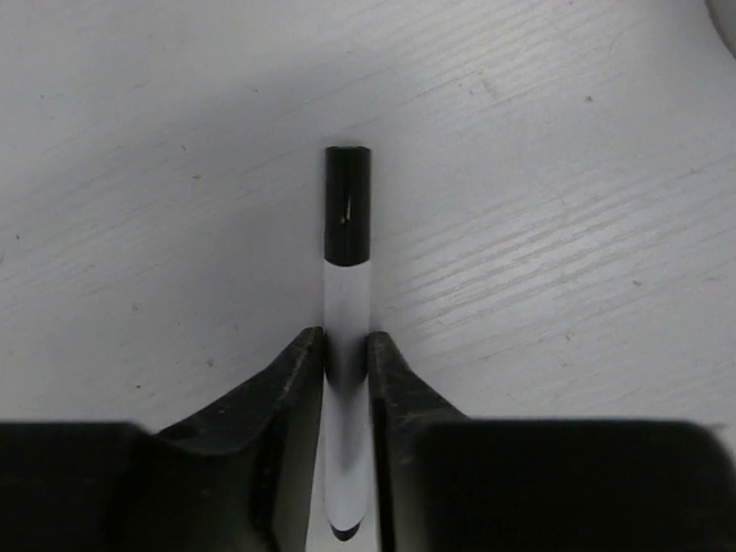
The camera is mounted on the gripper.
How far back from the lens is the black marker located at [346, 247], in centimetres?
The black marker located at [346, 247] has a depth from the camera of 13.4 centimetres.

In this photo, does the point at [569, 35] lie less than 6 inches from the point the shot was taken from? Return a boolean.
true

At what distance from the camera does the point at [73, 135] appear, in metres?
Looking through the camera, the point at [73, 135] is about 0.131 metres away.

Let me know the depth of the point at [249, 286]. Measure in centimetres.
The point at [249, 286] is at a depth of 14.4 centimetres.

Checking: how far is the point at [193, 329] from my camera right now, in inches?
The depth of the point at [193, 329] is 5.8 inches.

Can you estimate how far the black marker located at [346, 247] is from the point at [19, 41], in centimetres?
The Euclidean distance from the point at [19, 41] to the black marker located at [346, 247] measures 9.6 centimetres.

